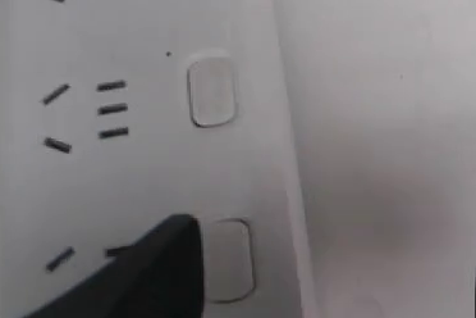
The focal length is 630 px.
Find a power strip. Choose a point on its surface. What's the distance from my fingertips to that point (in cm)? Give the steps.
Where the fingertips would meet: at (339, 294), depth ≈ 12.0 cm
Power strip: at (146, 114), depth ≈ 15.8 cm
Forward = object depth - fingertip depth = 15.8 - 12.0 = 3.8 cm
Right of the fingertips ≈ -4.8 cm
Down from the fingertips ≈ -3.4 cm
Straight-line distance = √(forward² + right² + down²) = √(3.8² + (-4.8)² + (-3.4)²) = 7.0 cm
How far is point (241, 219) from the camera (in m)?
0.15
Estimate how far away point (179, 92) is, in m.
0.16
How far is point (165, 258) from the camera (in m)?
0.10
